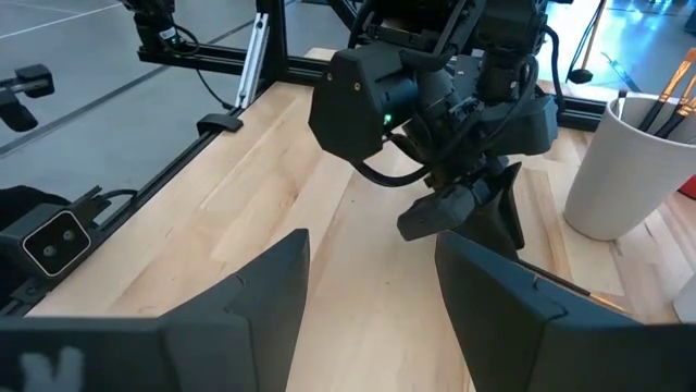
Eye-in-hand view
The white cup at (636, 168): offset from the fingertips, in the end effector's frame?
Right 23.3 centimeters, down 2.3 centimeters, forward 18.6 centimeters
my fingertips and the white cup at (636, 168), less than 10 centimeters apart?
No
